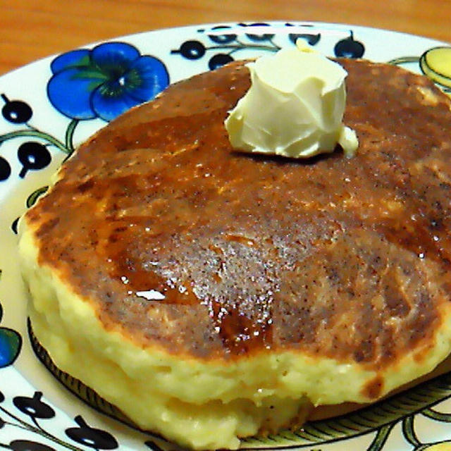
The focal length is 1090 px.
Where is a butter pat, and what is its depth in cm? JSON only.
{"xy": [292, 106], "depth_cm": 26.2}
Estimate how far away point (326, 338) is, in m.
0.246
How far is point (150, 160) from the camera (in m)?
0.278
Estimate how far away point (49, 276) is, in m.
0.257
